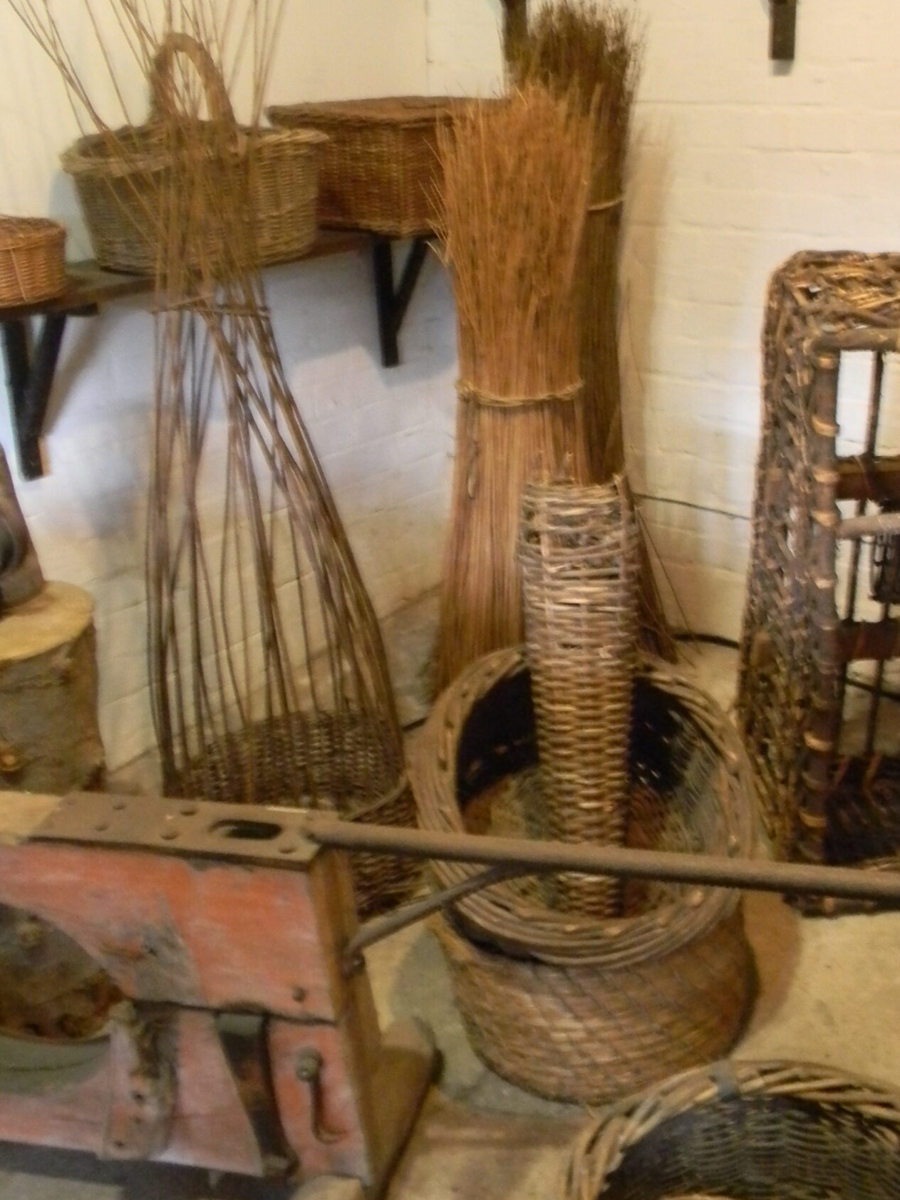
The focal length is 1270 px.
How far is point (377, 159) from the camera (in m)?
2.26
